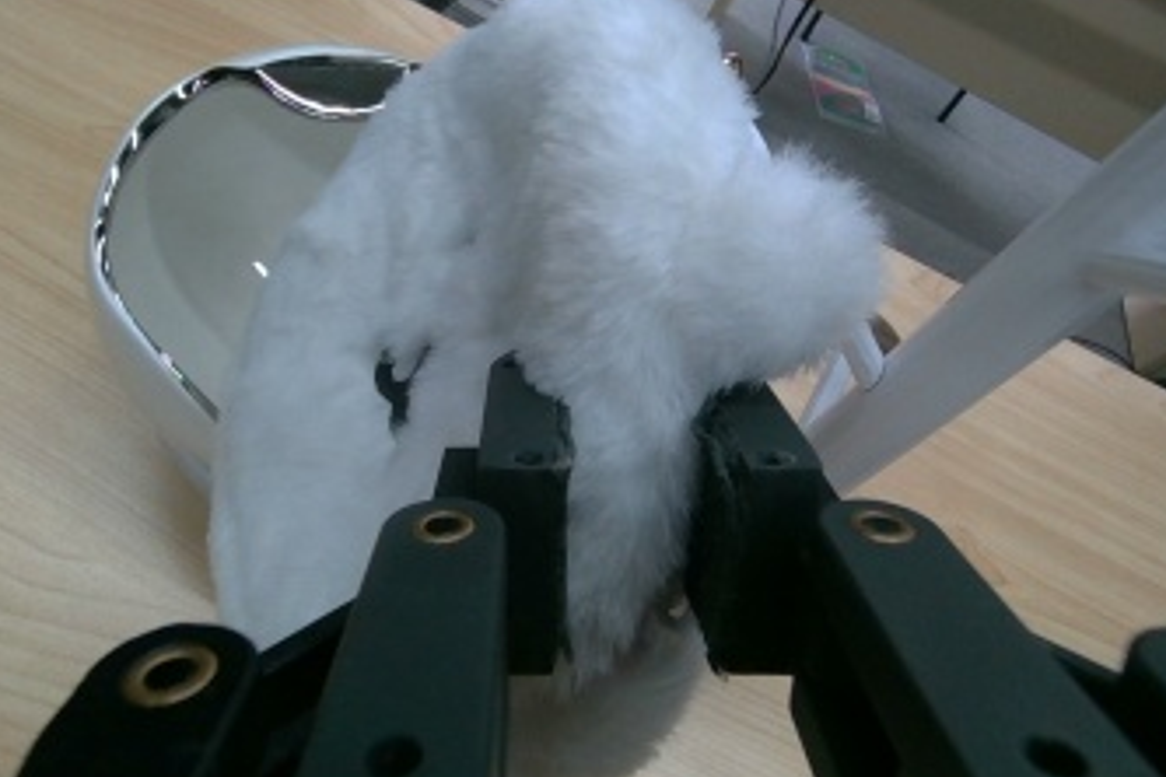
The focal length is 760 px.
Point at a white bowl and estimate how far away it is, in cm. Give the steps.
Pixel: (232, 148)
Edges: (127, 386), (291, 49)
Size in the image = √((291 − 127)² + (386 − 49)²) = 375 px
Real size ≈ 9.8 cm
Depth = focal length × real size ÷ size in the image = 760 × 9.8 ÷ 375 = 19.9 cm
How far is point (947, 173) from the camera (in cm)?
186.1
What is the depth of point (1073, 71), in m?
1.302
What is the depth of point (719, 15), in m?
1.503
